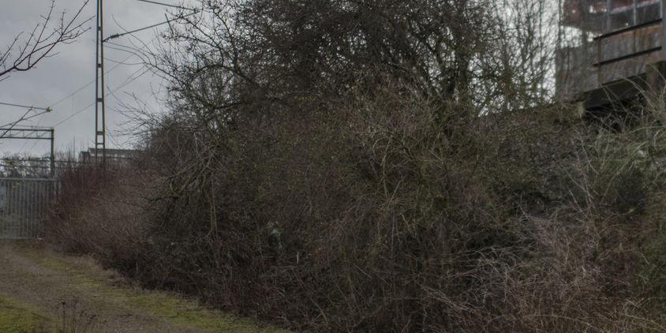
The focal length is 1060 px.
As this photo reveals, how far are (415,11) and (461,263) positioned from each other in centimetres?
553

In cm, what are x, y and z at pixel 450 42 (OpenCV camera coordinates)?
(198, -210, 1780)

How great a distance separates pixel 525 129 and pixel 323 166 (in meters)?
3.07

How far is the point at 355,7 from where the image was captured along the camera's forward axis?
1852 cm

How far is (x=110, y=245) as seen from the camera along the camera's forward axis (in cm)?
2534

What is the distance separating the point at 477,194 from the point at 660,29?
6.97 meters

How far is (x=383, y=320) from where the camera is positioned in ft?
48.8

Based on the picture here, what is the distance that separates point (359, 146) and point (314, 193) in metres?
1.24

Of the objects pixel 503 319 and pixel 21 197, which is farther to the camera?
pixel 21 197

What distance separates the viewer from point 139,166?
25.1m

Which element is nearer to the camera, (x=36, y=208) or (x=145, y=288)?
(x=145, y=288)

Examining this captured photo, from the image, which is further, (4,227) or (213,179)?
(4,227)

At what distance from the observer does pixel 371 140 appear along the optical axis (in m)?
15.2

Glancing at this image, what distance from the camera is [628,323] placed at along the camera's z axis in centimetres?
1089

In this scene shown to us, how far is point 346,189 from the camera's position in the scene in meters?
15.5

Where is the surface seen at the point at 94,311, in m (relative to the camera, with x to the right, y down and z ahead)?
(-3.96, 2.44, 18.59)

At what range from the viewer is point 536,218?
13.5 m

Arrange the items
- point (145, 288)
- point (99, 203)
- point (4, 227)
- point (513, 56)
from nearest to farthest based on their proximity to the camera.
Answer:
1. point (513, 56)
2. point (145, 288)
3. point (99, 203)
4. point (4, 227)

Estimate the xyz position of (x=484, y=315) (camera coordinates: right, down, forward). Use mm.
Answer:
(1850, 1815, 12813)

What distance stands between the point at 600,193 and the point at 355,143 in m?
3.66

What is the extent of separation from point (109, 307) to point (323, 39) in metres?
5.99

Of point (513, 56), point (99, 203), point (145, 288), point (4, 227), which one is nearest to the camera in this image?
point (513, 56)

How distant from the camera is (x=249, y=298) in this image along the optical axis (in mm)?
18181
